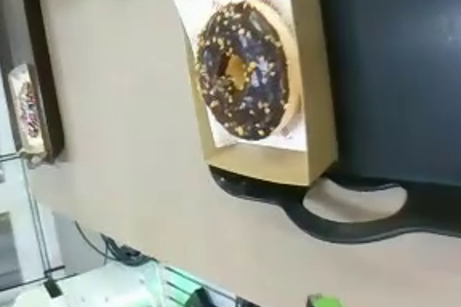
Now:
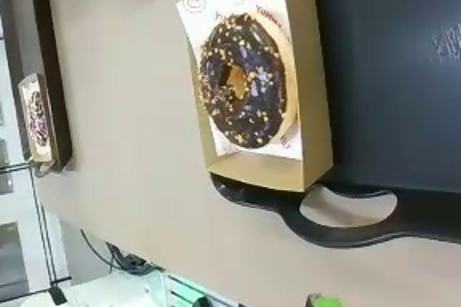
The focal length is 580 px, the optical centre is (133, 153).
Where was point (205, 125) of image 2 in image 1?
[203, 116]
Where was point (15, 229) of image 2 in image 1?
[7, 219]
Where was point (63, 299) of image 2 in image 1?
[58, 292]
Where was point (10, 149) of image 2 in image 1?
[1, 139]
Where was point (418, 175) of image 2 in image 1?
[428, 167]
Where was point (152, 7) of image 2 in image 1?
out of view
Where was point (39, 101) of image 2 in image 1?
[29, 92]
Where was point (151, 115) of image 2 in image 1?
[145, 106]
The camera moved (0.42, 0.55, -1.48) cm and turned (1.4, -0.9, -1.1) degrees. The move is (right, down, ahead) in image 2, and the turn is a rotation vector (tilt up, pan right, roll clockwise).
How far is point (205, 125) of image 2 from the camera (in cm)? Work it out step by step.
Same point in image 1: (203, 116)
Lens distortion: small
With the camera's turn undone = (203, 116) rotated by (-1.4, 0.9, 1.1) degrees = (213, 132)
Shift in x = 213 - 205 = 8 px, too small to triangulate
Depth by eye ≈ 46.0 cm
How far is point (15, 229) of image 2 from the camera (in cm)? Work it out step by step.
Same point in image 1: (7, 219)
Lens distortion: small
With the camera's turn undone = (7, 219) rotated by (-1.4, 0.9, 1.1) degrees = (15, 231)
Shift in y = 231 - 229 = 2 px, too small to triangulate
Depth by eye ≈ 452.4 cm
